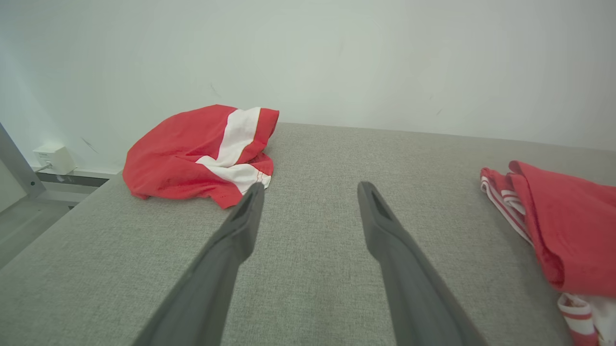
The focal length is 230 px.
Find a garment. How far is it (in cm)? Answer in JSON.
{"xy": [198, 157], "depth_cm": 26.2}
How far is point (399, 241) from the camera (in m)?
0.079
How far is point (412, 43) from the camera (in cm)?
51.1
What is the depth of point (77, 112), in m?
0.657
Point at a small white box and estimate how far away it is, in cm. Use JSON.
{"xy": [52, 154], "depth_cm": 69.6}
